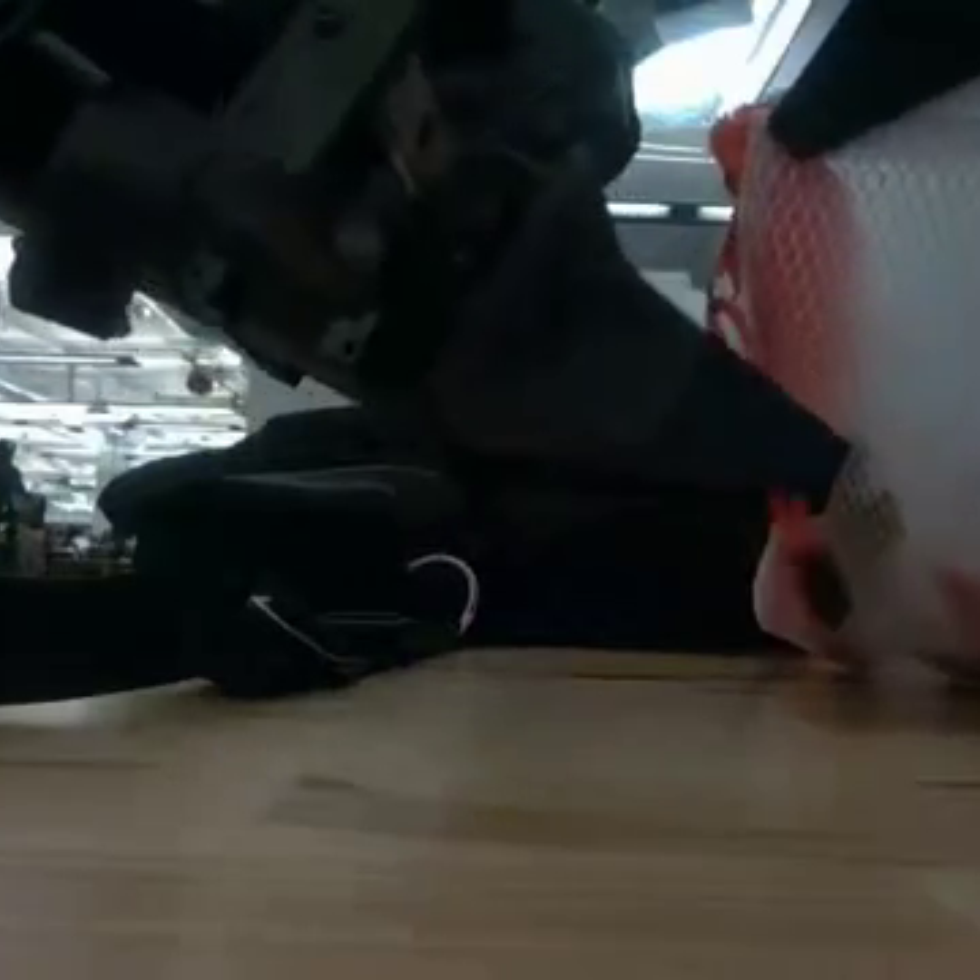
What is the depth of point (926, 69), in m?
0.167
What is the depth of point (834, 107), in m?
0.176
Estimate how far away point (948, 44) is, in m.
0.164
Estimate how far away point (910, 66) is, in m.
0.168
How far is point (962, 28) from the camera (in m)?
0.163
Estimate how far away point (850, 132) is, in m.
0.177
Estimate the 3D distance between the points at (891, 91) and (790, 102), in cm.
1.9
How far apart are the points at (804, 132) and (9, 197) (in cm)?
21.7
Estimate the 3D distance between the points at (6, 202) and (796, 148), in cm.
21.8
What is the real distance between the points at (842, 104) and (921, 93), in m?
0.015
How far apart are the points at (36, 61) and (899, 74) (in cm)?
21.7
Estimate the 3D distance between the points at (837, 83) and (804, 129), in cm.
1.0
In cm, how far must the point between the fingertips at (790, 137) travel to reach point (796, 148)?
0.5
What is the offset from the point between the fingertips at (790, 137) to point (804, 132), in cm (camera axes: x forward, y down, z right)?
-0.5, 0.1, 0.1
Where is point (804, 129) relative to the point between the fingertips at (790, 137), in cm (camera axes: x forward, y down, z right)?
-0.5, 0.0, 0.1
